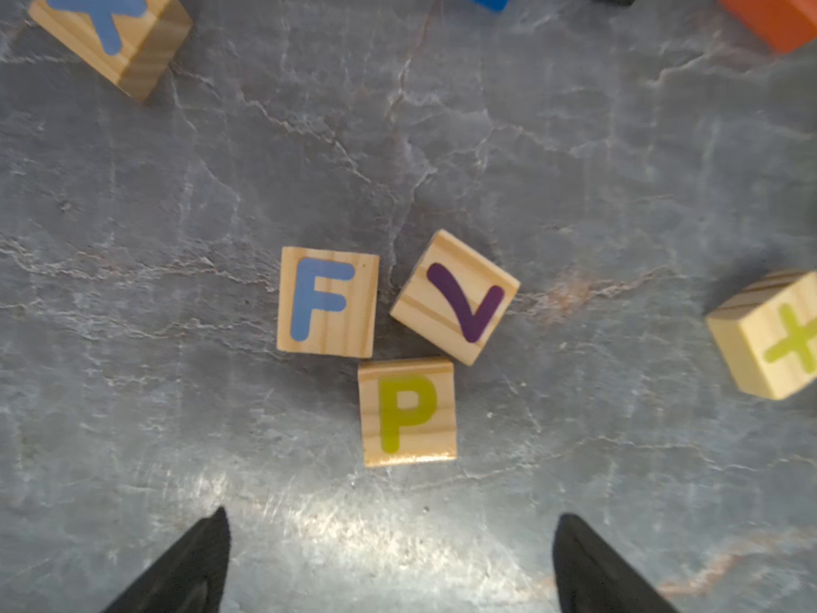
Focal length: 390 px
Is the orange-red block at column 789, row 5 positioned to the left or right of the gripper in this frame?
Going by the photo, right.

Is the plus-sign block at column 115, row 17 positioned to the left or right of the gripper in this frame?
Going by the photo, left.

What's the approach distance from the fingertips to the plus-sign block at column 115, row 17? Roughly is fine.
7 centimeters or so.

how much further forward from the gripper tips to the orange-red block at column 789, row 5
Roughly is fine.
Estimated 8 centimeters.

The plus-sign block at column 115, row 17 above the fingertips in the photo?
Yes.

